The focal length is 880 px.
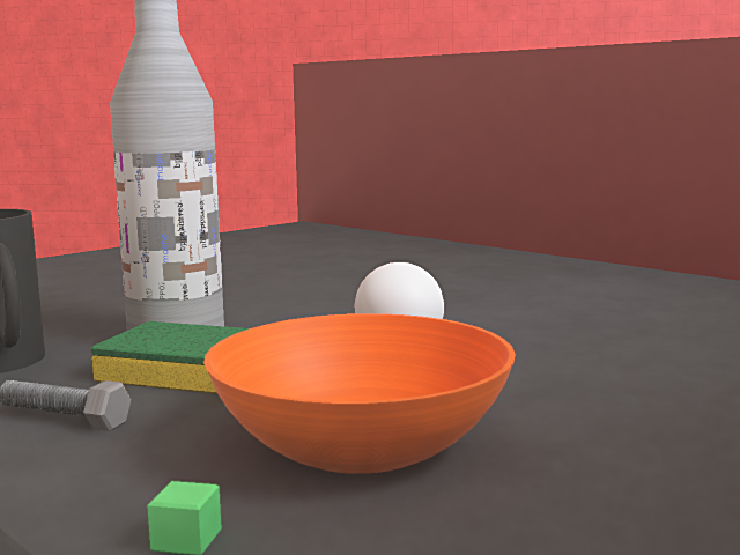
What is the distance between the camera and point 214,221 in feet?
2.205

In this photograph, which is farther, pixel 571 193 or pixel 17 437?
pixel 571 193

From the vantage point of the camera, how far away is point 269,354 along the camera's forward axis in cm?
52.1

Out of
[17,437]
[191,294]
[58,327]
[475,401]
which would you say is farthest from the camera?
[58,327]

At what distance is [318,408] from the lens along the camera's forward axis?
393 millimetres

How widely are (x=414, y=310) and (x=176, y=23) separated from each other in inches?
10.86

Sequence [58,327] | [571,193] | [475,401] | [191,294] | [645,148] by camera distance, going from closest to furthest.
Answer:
[475,401] → [191,294] → [58,327] → [645,148] → [571,193]

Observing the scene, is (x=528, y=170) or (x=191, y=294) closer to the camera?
(x=191, y=294)

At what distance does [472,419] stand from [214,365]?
13.9 cm

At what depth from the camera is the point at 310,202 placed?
1.343 meters

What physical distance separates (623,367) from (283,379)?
245 mm

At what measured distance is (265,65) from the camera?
287.4 cm

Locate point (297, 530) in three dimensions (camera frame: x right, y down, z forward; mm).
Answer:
(-32, 112, 388)

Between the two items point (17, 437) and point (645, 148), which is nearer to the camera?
point (17, 437)

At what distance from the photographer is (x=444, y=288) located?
86.8 centimetres

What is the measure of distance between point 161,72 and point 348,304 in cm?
27.9

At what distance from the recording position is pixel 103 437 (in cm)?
49.8

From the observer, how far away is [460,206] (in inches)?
44.43

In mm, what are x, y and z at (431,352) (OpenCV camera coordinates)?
(37, 45, 530)

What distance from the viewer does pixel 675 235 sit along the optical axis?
92.3cm

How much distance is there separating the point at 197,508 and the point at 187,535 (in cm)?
1.3

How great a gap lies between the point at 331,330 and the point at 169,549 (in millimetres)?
203

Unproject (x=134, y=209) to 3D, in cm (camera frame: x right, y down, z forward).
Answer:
(-17.4, -5.0, 64.6)
